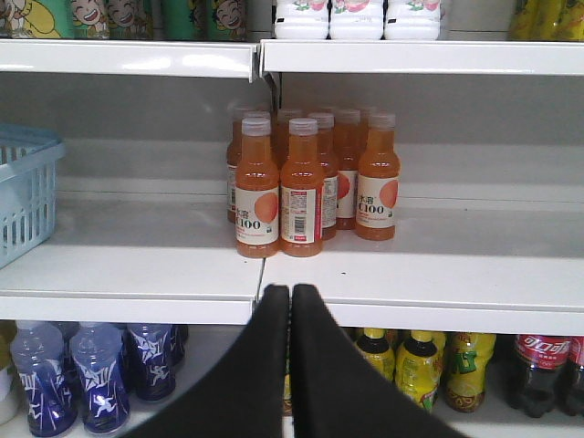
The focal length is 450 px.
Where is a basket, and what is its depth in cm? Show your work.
Location: (31, 151)
Edge pixels: (32, 128), (32, 247)
Span in pixels = 247 - 128 = 119 px
True span ≈ 18.2 cm
Distance = focal length * true span / span in pixels = 450 * 18.2 / 119 = 68.8 cm
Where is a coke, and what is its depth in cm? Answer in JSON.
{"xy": [540, 355], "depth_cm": 71.5}
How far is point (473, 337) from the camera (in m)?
0.718
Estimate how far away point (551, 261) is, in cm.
65.7
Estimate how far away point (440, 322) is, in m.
0.549
